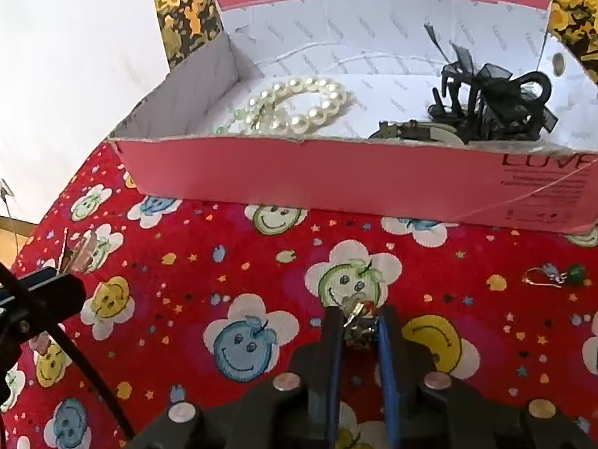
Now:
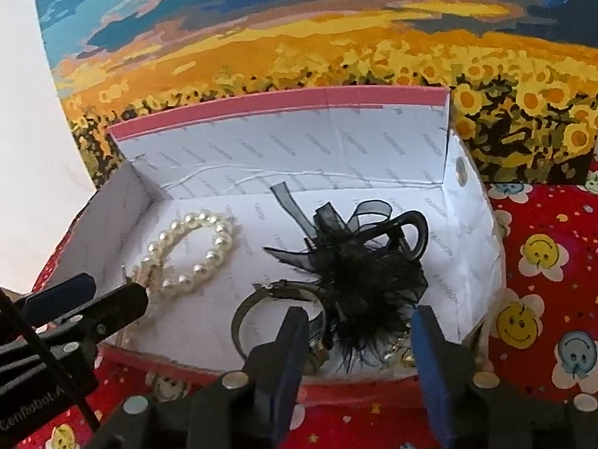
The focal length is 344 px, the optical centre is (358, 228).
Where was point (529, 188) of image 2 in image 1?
out of view
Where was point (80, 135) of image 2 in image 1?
[167, 14]
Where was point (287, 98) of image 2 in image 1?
out of view
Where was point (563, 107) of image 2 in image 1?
out of view
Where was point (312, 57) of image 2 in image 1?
out of view
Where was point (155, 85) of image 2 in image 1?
out of view
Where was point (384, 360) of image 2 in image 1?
hidden
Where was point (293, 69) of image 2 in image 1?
out of view
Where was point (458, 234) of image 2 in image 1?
hidden
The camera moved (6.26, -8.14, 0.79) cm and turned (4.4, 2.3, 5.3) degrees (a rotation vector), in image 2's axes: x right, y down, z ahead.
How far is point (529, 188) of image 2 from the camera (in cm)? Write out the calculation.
In image 1: out of view, so can't triangulate
Estimated depth ≈ 25.1 cm
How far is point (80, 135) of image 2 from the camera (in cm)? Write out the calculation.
In image 1: (167, 14)
Lens distortion: too large to triangulate
Estimated depth ≈ 25.6 cm
